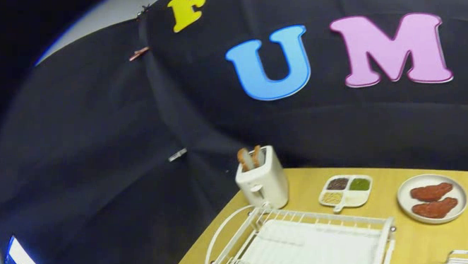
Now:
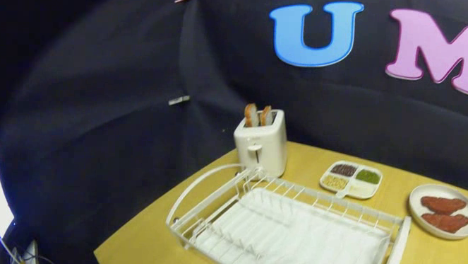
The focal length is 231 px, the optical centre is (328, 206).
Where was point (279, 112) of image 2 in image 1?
[268, 149]
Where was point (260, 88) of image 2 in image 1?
[245, 126]
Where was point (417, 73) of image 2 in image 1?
[374, 77]
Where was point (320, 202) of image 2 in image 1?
[320, 221]
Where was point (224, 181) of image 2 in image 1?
[241, 222]
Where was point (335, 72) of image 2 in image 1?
[304, 97]
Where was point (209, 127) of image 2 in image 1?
[213, 172]
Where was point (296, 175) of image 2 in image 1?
[298, 200]
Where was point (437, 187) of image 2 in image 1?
[423, 177]
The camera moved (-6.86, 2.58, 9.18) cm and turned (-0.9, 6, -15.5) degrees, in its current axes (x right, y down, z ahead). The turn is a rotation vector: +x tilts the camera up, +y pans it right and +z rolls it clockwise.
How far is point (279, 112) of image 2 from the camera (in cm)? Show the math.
Match in image 1: (268, 149)
Lens distortion: too large to triangulate
Estimated depth ≈ 63.4 cm
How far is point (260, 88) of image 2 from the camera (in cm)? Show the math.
Match in image 1: (245, 126)
Lens distortion: too large to triangulate
Estimated depth ≈ 74.8 cm
